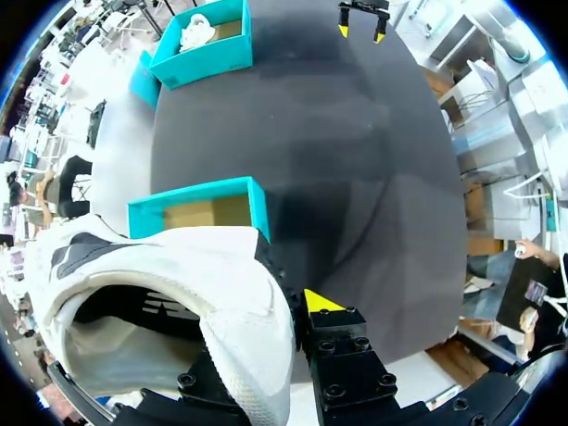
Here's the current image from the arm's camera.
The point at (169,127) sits 0.485 metres from the camera.
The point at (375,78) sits 0.472 metres from the camera.
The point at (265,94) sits 0.478 metres from the camera.
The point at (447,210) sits 0.449 metres from the camera.
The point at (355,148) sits 0.465 metres from the camera.
